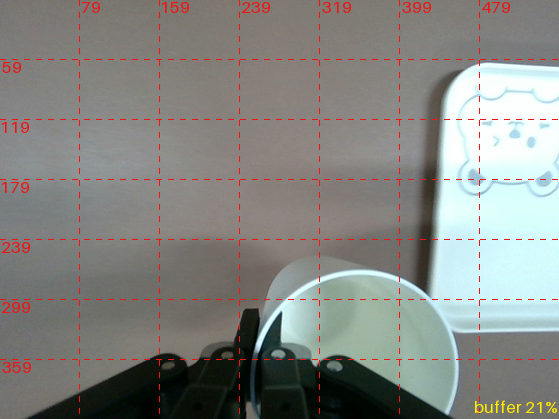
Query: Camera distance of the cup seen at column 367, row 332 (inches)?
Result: 7.8 inches.
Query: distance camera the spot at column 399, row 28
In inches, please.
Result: 10.5 inches.
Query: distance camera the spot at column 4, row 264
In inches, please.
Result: 10.3 inches.
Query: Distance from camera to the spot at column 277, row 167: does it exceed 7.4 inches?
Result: Yes.
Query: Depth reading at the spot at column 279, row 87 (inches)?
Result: 10.4 inches.
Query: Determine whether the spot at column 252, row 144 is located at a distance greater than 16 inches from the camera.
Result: No.
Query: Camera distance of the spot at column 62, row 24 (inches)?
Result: 9.7 inches.
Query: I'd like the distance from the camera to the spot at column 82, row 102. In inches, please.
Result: 9.9 inches.
